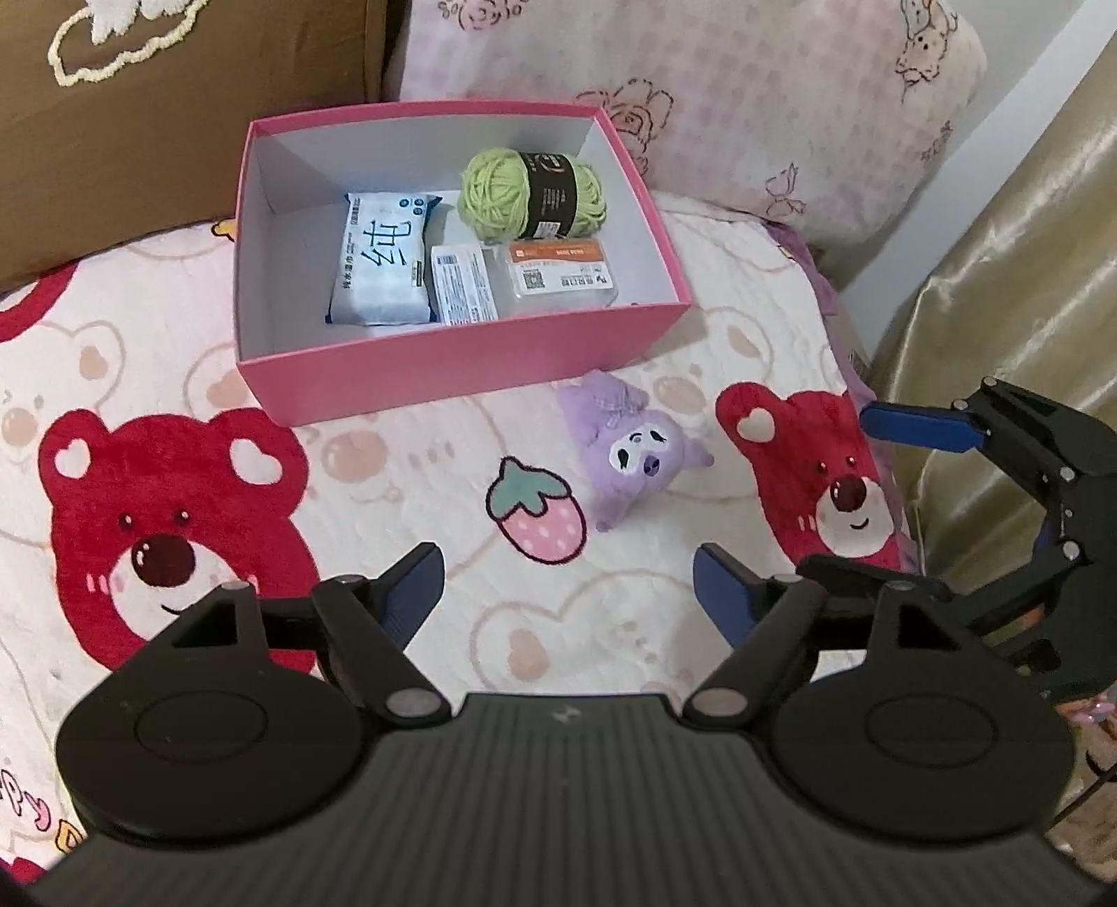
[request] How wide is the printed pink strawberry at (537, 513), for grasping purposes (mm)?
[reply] 78
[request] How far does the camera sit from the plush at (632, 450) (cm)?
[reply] 36.7
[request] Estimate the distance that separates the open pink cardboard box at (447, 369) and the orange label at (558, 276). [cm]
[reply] 13.0
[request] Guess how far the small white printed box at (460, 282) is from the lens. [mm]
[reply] 380
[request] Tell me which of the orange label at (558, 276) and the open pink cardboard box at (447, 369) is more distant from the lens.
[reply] orange label
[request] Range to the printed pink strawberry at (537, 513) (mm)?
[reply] 368
